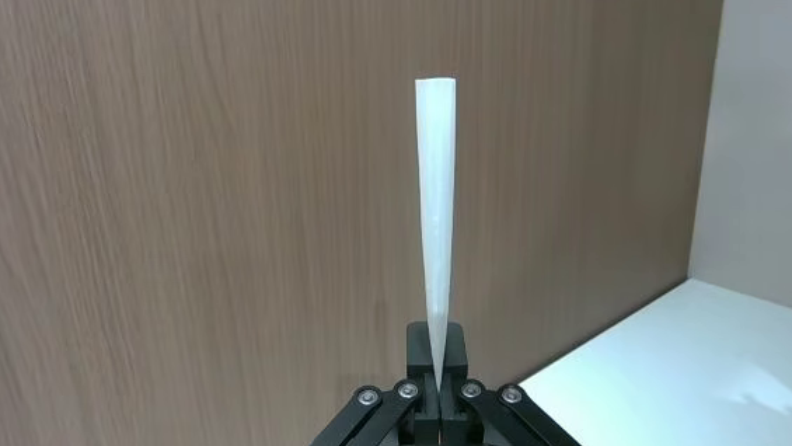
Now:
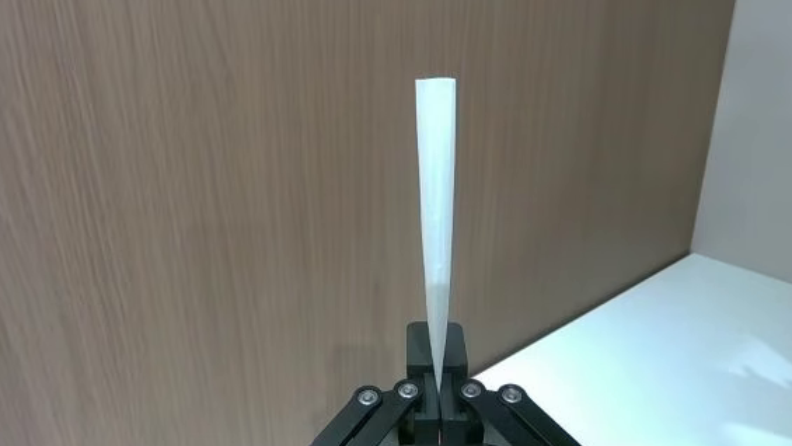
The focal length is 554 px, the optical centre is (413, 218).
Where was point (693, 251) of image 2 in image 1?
[691, 276]
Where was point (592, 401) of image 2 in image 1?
[592, 431]
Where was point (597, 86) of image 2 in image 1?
[588, 120]
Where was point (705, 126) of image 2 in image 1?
[698, 153]
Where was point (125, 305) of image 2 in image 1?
[132, 351]
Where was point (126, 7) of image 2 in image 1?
[132, 72]
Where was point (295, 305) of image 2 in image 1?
[296, 344]
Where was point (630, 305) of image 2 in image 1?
[629, 331]
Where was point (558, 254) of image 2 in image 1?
[555, 284]
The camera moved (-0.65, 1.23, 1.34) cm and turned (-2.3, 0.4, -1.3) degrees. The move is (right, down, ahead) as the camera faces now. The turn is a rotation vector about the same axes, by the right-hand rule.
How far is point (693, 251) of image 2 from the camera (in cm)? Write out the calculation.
Same point in image 1: (691, 276)
Lens distortion: small
With the camera's turn undone = (691, 276) rotated by (2.3, -0.4, 1.3) degrees = (684, 260)
Shift in x = 684 − 693 = -9 px, too small to triangulate
Depth ≈ 80.6 cm
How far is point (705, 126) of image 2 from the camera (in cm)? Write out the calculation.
Same point in image 1: (698, 153)
Lens distortion: small
With the camera's turn undone = (698, 153) rotated by (2.3, -0.4, 1.3) degrees = (696, 137)
Shift in y = 137 − 126 = 11 px
Pixels from centre = 137 − 218 = -81 px
Depth = (focal length × move down − pixels from centre × move ahead) / shift = (554 × 1.23 − (-81) × 1.34) / 11 = (681.42 − (-108.54)) / 11 = 789.96 / 11 = 71.8 cm
